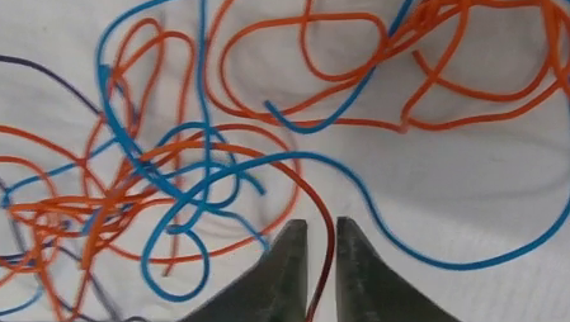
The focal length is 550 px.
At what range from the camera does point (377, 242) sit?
0.181 m

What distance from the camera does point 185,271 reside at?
8.81 inches

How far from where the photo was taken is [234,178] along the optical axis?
7.73 inches

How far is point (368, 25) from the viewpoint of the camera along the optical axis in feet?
0.515

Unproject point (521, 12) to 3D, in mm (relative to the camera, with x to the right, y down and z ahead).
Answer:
(62, -39, 138)

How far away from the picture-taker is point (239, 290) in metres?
0.095

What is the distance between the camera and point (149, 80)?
19.8 cm

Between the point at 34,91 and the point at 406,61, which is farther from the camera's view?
the point at 34,91

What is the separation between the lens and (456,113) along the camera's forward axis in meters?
0.155

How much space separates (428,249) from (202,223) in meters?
0.086

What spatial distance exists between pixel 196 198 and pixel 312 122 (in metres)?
0.057

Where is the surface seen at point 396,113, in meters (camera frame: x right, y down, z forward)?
(0.034, -0.014, 0.163)

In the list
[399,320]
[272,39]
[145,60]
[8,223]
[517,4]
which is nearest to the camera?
[399,320]

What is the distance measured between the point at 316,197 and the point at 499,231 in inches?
2.33

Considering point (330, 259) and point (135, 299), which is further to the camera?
point (135, 299)

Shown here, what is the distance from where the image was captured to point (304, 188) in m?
0.184

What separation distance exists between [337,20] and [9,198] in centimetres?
17.6

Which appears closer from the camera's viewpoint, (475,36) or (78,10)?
(475,36)

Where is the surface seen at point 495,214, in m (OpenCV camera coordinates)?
(0.064, 0.016, 0.160)

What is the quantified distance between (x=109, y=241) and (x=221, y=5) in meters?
0.113

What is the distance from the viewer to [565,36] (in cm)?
13.5

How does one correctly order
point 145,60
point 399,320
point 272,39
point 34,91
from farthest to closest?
point 34,91 > point 145,60 > point 272,39 > point 399,320

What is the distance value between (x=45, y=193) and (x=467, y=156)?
17.8cm
